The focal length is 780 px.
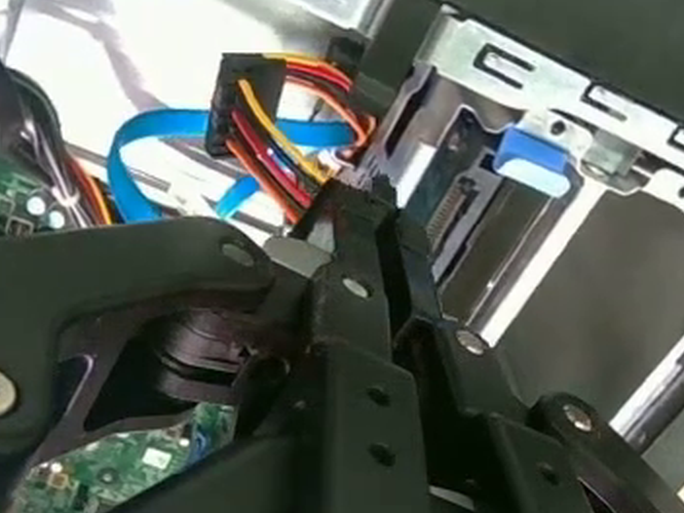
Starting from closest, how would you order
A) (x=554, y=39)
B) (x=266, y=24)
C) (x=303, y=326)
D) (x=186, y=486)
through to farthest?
(x=186, y=486) < (x=303, y=326) < (x=554, y=39) < (x=266, y=24)

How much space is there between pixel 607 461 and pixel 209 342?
59 mm

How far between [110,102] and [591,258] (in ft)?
0.678

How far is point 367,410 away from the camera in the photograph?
0.087 metres

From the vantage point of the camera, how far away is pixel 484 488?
0.096m

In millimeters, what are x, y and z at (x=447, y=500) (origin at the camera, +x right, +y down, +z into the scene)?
(12, 29, 91)

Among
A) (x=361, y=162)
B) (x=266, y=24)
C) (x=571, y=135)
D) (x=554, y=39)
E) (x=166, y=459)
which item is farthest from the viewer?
(x=166, y=459)

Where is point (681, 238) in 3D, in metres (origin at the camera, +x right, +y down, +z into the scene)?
(0.099, -0.005, 0.229)

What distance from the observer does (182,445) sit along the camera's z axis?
1.326ft

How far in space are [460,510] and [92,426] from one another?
0.155ft

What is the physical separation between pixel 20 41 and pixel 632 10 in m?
0.255

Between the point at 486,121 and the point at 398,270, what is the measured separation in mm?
54

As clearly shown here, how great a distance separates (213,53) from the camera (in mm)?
323

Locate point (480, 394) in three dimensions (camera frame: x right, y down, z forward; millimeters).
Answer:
(20, 20, 113)

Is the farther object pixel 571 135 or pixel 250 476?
pixel 571 135

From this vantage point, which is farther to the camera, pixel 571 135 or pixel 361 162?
pixel 361 162

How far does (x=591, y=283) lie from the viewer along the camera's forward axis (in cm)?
27.4

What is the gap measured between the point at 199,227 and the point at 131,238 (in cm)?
1.3

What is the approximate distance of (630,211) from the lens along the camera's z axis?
0.875ft

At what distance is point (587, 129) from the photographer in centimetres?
17.6

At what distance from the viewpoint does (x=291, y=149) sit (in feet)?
0.565

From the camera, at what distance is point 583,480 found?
10.9cm

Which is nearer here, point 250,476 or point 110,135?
point 250,476
